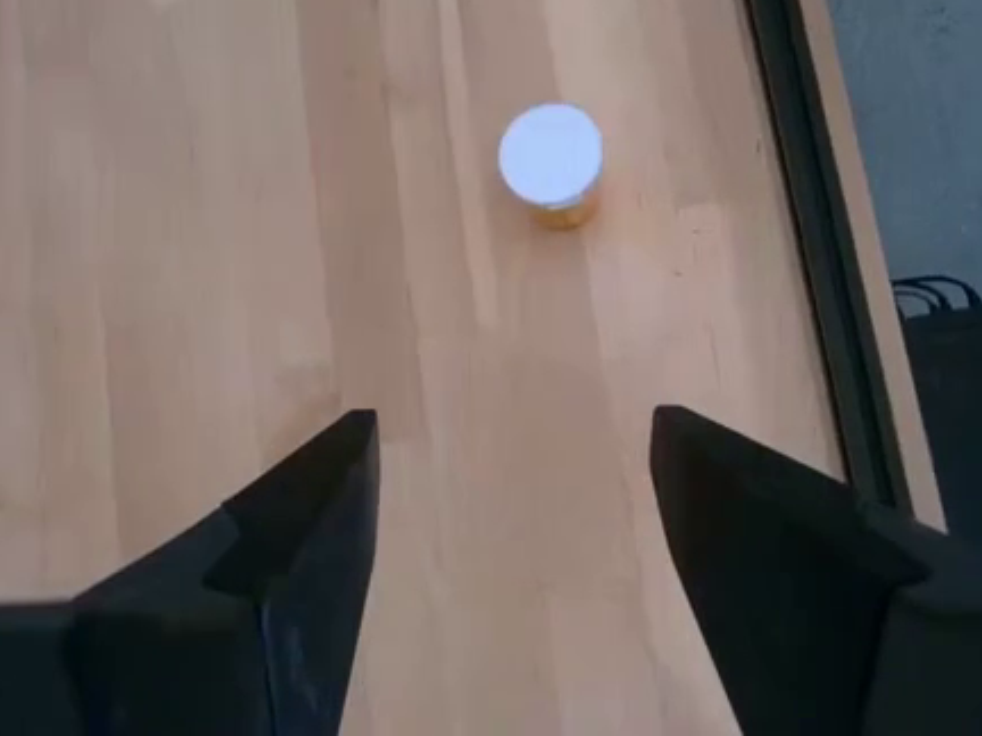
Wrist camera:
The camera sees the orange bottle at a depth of 31.7cm.
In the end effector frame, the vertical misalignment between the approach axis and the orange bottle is 0.7cm up.
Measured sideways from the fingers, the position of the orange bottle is 3.1cm right.
